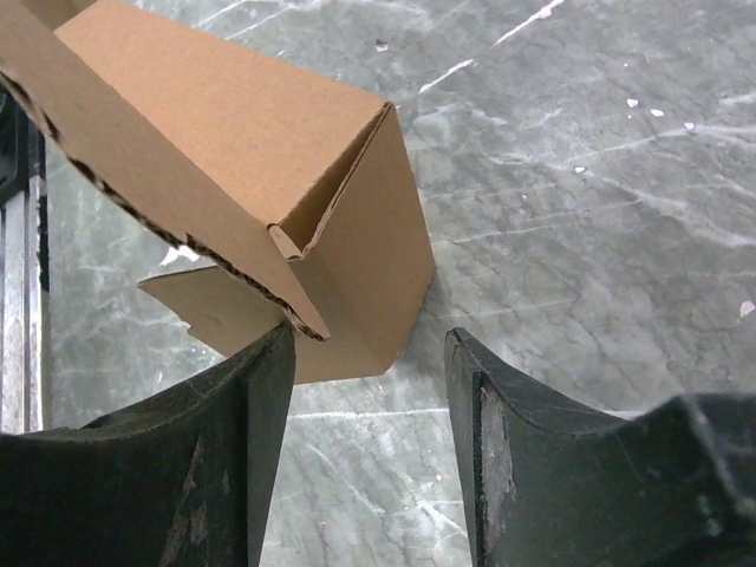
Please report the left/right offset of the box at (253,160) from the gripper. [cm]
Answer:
3.6 cm to the left
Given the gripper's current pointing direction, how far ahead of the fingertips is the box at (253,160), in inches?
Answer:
1.2 in
